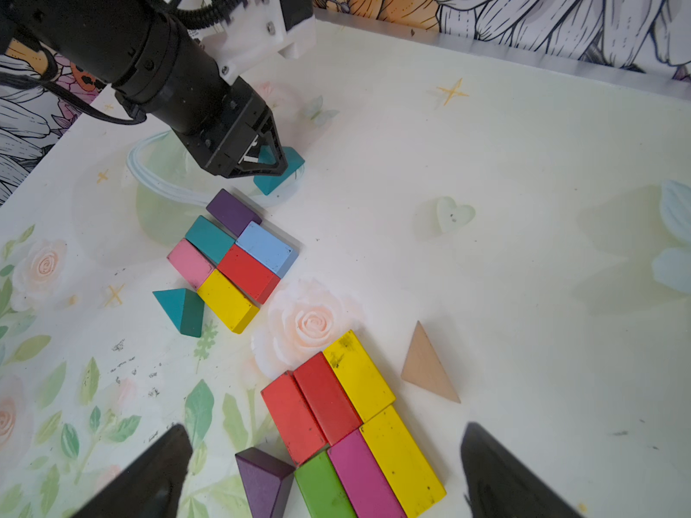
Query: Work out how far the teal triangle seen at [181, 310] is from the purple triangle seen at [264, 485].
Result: About 15.6 cm.
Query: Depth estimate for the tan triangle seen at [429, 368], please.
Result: About 20.6 cm.
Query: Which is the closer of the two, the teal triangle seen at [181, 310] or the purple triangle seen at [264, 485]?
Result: The purple triangle.
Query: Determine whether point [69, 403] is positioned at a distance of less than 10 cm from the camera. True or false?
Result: False.
